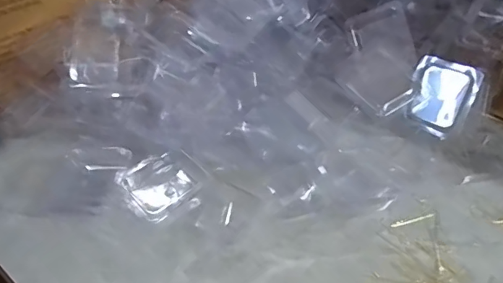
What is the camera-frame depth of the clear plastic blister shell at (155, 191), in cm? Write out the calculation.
Edge pixels: (125, 204), (203, 169)
Actual size parallel to the image plane ≈ 9.7 cm
Size in pixels = √((203 − 125)² + (204 − 169)²) = 85 px
Focal length ≈ 450 px
Depth = focal length × actual size / size in pixels = 450 × 9.7 / 85 = 51.4 cm
